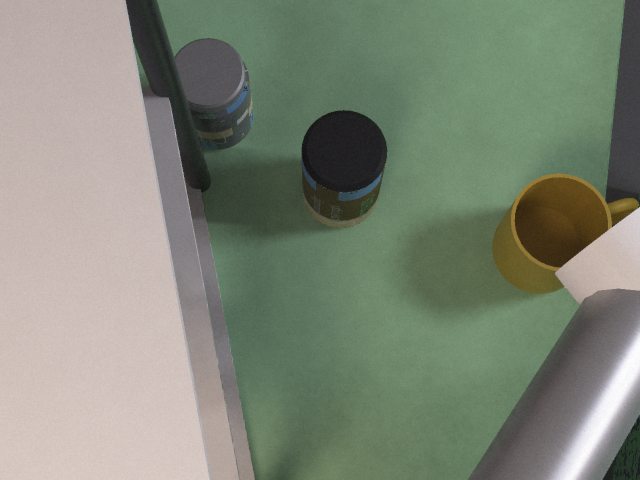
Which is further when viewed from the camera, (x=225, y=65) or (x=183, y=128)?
(x=225, y=65)

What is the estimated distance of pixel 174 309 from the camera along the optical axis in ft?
1.637

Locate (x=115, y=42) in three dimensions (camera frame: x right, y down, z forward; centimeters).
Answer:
(-9.5, -9.2, 52.8)

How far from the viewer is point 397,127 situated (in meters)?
1.000

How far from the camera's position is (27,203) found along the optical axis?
51.0 cm

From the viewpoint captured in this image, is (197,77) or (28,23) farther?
(197,77)

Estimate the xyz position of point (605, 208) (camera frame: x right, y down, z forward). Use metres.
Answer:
(0.224, -0.025, 0.888)

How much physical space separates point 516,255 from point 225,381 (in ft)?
0.849

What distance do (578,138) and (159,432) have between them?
0.617m

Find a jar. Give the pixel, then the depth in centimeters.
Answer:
[216,92], 89.4 centimeters

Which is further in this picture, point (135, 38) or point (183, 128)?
point (183, 128)

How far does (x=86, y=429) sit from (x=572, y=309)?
1.877ft

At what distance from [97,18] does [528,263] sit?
0.464 m

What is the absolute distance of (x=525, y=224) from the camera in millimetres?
977

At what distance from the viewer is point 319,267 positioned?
0.970 meters

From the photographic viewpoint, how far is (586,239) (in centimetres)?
95.4

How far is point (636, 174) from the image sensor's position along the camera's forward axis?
1.795m

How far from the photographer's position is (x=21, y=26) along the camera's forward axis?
0.529 metres
